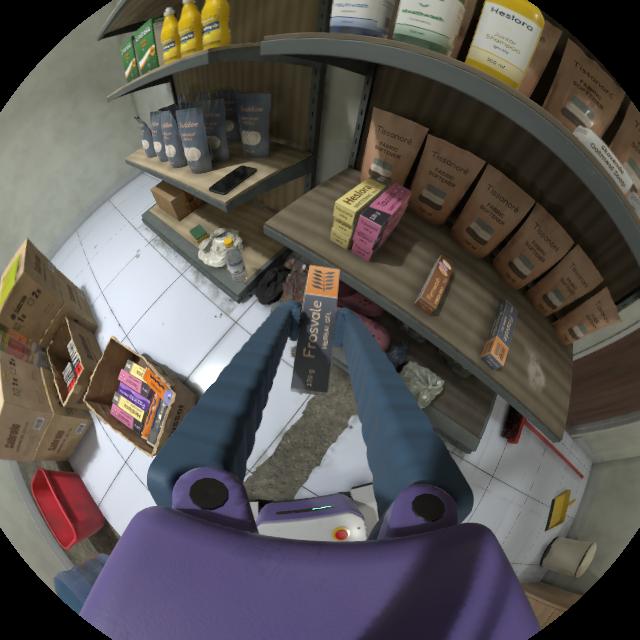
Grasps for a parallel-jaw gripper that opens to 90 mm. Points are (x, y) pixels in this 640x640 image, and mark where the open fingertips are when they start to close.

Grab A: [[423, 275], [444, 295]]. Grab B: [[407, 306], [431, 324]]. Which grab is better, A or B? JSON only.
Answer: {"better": "A", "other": "misses"}

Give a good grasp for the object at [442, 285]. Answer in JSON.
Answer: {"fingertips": [[422, 276], [445, 292]]}

